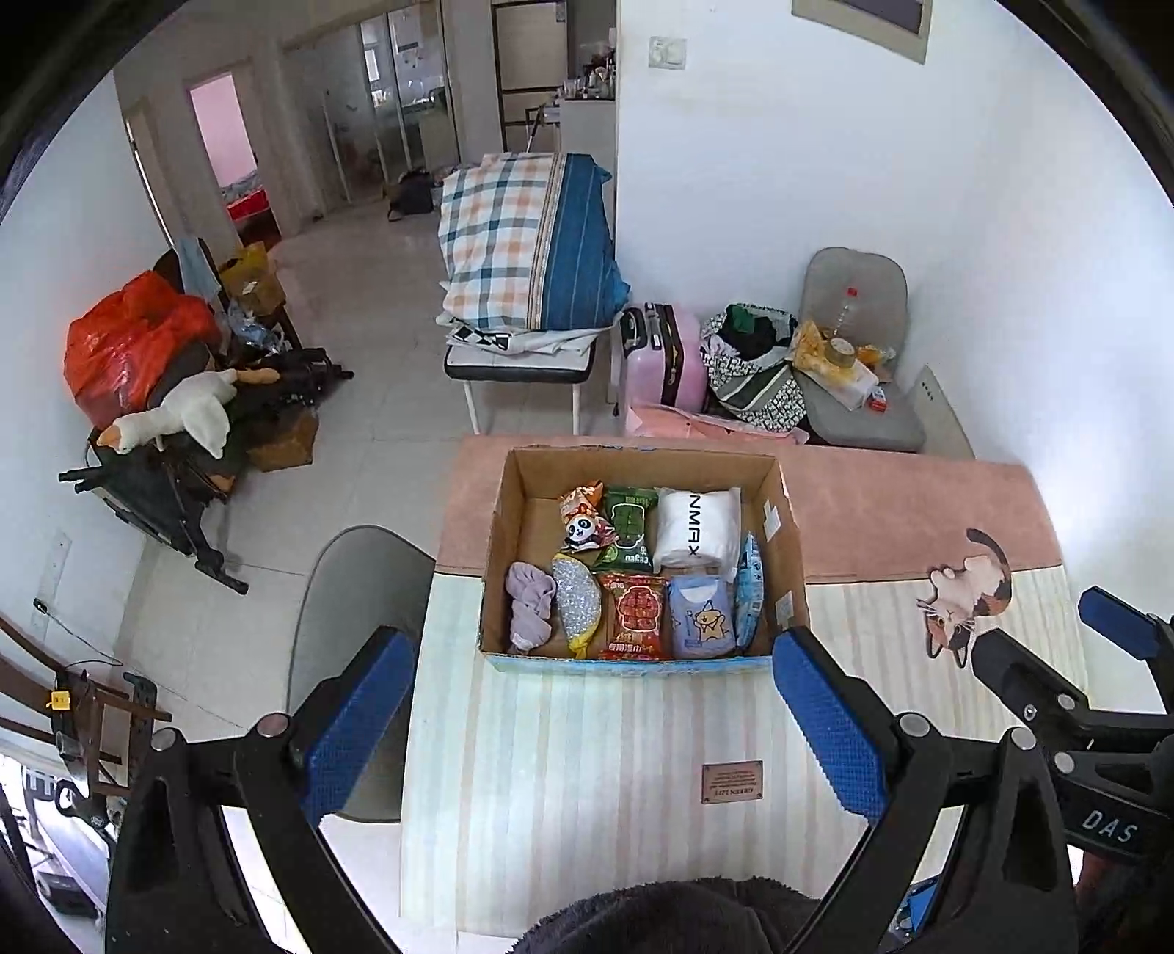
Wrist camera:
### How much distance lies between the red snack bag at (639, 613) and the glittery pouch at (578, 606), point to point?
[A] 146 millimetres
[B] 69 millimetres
B

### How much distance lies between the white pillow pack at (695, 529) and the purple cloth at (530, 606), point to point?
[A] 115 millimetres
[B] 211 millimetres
B

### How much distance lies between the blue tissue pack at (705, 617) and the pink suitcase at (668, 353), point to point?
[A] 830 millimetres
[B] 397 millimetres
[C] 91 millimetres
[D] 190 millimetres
A

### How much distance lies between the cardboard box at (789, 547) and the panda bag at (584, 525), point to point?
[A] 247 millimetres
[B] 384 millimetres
A

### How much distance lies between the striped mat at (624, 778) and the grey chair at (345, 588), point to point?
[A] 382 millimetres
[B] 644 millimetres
A

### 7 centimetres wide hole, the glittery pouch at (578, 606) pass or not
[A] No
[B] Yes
B

